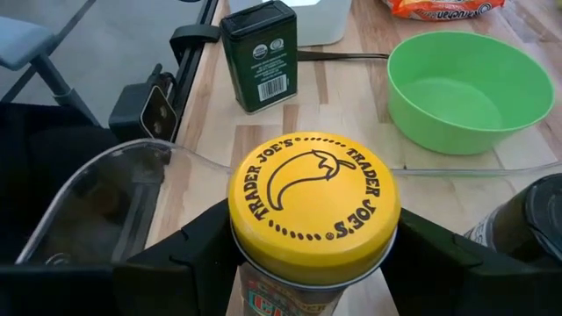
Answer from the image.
For this image, determine the depth of pixel (336, 124). No need to be exact. 26 cm
For this image, determine the depth of pixel (428, 27). No need to be exact. 34 cm
For this image, determine the depth of pixel (258, 203). No need to be exact. 8 cm
For this image, determine the depth of pixel (35, 26). No need to be exact. 50 cm
